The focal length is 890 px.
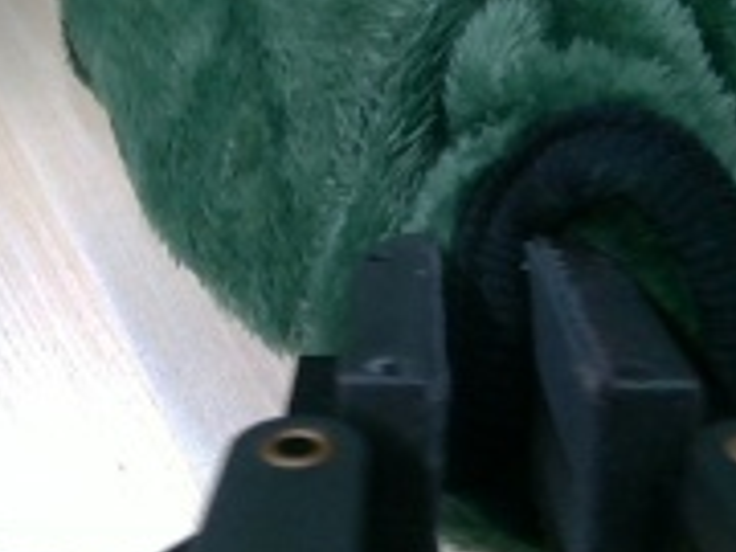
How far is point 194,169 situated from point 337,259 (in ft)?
0.09

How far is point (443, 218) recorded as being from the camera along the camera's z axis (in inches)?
3.74

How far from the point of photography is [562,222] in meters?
0.09

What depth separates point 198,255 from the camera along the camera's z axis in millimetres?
126

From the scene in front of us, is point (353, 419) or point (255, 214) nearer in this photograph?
point (353, 419)

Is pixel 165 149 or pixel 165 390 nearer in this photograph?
pixel 165 149

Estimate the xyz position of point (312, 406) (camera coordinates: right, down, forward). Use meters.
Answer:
(-0.005, 0.012, 0.080)

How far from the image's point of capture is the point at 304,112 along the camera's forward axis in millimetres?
107

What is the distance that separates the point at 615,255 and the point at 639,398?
0.03 metres

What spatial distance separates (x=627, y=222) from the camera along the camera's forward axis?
3.53 inches

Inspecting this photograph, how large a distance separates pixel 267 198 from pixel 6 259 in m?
0.10

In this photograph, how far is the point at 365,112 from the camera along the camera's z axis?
0.325ft

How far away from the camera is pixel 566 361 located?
0.251 ft

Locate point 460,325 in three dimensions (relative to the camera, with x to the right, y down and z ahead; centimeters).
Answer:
(1.0, 0.5, 9.2)

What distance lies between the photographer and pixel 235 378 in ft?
0.56

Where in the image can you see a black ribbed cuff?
[639,214]

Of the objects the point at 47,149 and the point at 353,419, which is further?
the point at 47,149

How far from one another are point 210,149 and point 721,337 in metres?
0.07
